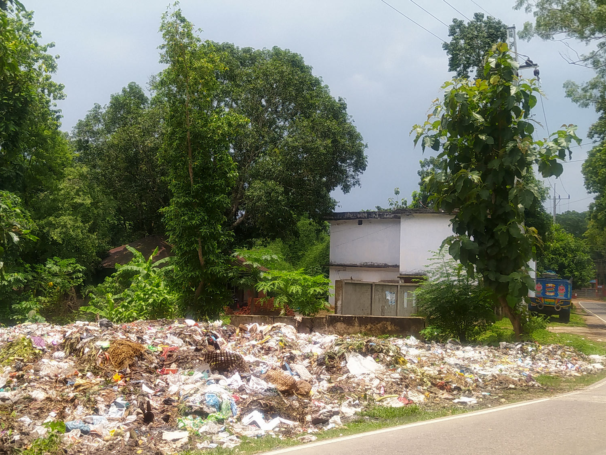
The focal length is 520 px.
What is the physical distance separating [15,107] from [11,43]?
5371 mm

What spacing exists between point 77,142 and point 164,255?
11.2 meters

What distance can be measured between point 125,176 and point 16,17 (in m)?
9.54

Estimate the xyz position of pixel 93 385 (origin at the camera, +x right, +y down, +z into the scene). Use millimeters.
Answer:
(-3174, 2397, 7828)

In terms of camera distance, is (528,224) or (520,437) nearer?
(520,437)

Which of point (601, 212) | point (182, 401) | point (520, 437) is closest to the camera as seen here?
point (520, 437)

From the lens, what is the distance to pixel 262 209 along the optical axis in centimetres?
2424

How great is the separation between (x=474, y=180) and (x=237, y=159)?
1582 cm

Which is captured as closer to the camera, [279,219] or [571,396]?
[571,396]

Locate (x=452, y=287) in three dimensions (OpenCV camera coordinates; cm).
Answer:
(387, 155, 1353)

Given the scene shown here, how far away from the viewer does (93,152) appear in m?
30.3

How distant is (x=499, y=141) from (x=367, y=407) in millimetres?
7829

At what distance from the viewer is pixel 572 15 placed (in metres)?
23.5

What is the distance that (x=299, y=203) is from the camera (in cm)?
2577

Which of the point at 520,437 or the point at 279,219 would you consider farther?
the point at 279,219

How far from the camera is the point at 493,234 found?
12.9 m

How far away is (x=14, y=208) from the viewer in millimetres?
7990

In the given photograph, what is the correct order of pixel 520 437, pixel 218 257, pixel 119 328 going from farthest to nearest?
pixel 218 257 → pixel 119 328 → pixel 520 437

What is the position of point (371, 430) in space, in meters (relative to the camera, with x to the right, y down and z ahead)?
(0.90, 2.68, 6.88)

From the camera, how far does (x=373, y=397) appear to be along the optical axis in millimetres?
8646

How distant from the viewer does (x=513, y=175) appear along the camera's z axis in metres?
12.6

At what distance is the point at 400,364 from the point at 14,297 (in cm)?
1751

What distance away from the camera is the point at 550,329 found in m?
19.4
